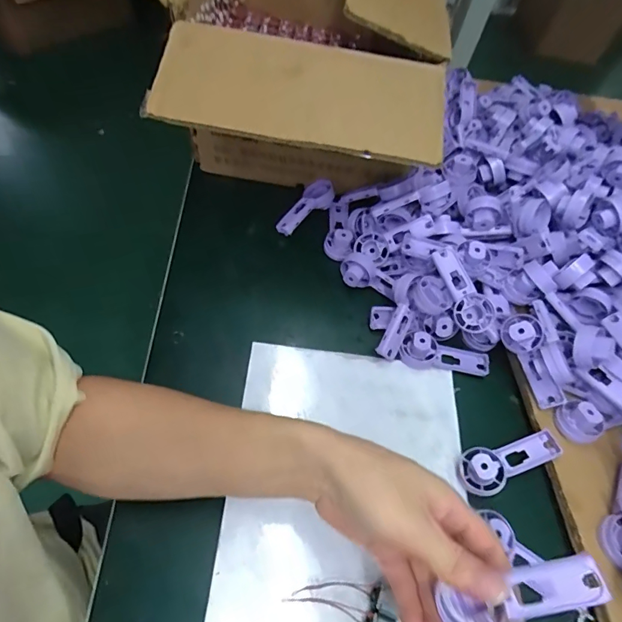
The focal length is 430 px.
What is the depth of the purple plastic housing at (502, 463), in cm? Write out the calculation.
Endpoints: (462, 486), (549, 432)
Physical size ≈ 9.3 cm
Size in the image = √((549 - 462)² + (486 - 432)²) = 102 px
Depth = focal length × physical size / size in the image = 430 × 9.3 / 102 = 39.2 cm
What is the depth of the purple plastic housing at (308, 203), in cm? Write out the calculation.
Endpoints: (275, 227), (333, 187)
Physical size ≈ 8.7 cm
Size in the image = √((333 - 275)² + (227 - 187)²) = 70 px
Depth = focal length × physical size / size in the image = 430 × 8.7 / 70 = 53.4 cm
